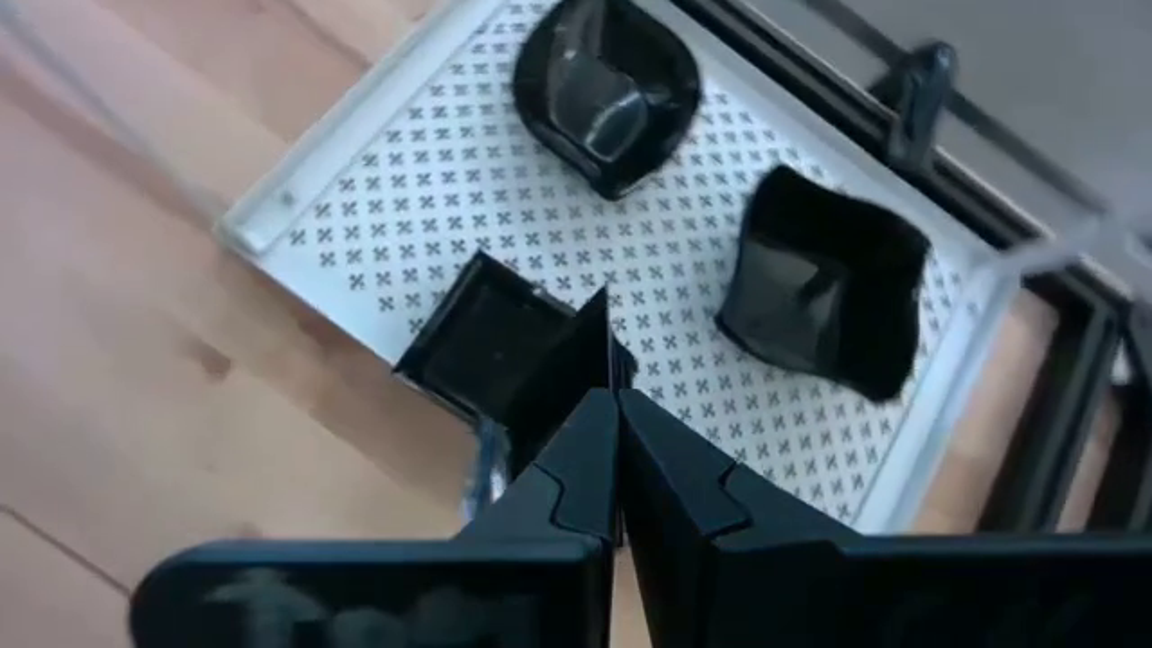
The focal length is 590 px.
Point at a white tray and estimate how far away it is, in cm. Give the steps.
Location: (418, 180)
Edges: (340, 101), (974, 375)
Span in the image = √((974 - 340)² + (375 - 101)²) = 691 px
Actual span ≈ 33.7 cm
Distance from the camera = focal length × actual span / span in the image = 590 × 33.7 / 691 = 28.8 cm
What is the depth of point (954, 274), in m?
0.32
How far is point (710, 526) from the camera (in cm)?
6.1
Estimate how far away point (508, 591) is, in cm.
3.4
